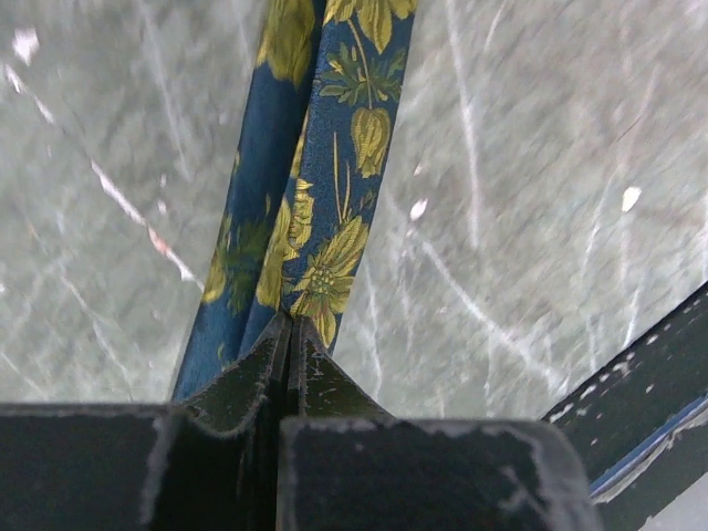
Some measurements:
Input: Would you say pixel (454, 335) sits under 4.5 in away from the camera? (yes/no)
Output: no
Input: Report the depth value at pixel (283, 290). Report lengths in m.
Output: Somewhere near 0.145 m.
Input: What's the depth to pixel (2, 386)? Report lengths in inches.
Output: Close to 6.1 in.
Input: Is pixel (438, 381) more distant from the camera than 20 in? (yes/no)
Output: no
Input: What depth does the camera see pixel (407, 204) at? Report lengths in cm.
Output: 19.0 cm or so.
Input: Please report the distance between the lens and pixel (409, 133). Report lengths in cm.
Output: About 18.2 cm.
